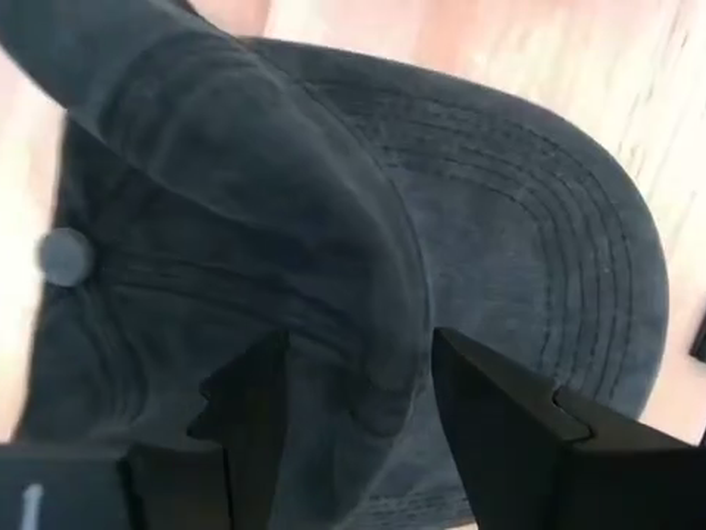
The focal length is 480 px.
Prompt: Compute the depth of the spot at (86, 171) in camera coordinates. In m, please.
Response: It's 0.140 m away.

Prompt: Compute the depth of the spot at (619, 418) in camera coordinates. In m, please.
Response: It's 0.067 m away.

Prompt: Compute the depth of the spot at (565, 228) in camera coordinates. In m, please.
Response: It's 0.162 m away.

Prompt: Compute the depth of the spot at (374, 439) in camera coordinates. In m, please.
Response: It's 0.145 m away.

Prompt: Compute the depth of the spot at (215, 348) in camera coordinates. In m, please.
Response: It's 0.146 m away.

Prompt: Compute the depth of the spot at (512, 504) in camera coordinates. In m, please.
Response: It's 0.073 m away.

